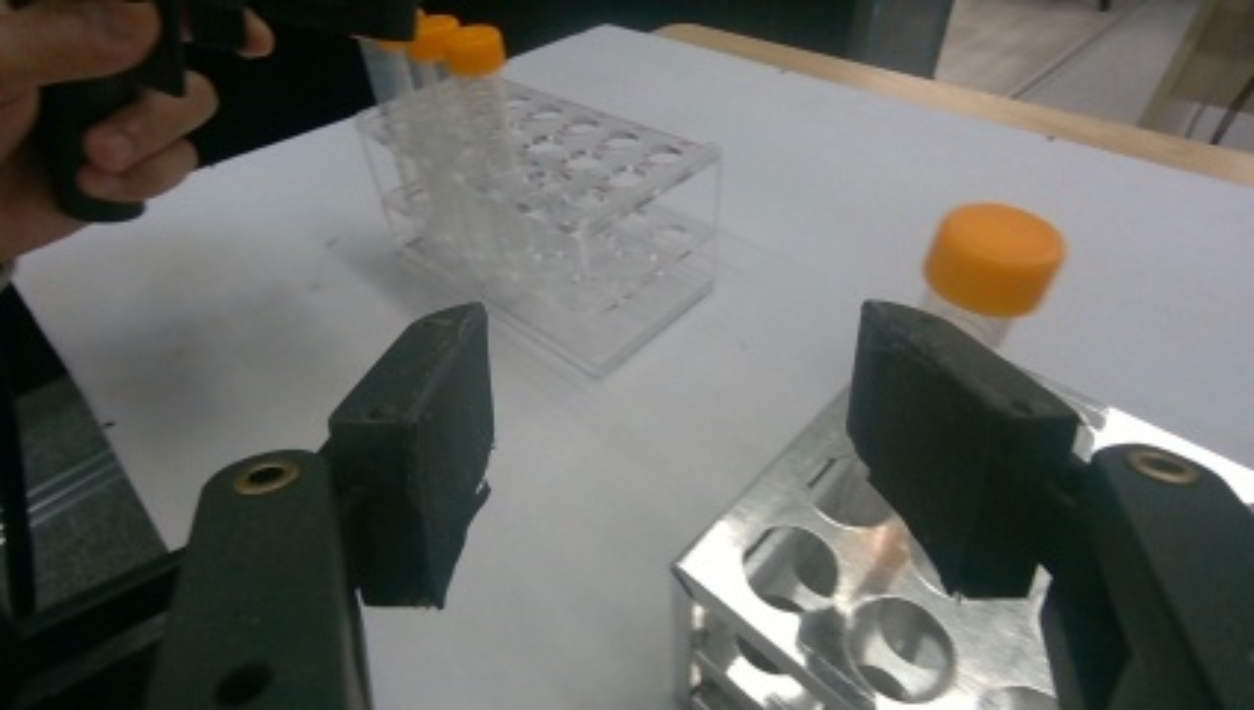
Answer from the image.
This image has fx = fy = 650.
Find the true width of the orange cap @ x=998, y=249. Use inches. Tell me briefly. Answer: For the orange cap @ x=998, y=249, the width is 0.8 inches.
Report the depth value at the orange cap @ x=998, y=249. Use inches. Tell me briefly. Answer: The camera is separated from the orange cap @ x=998, y=249 by 4.3 inches.
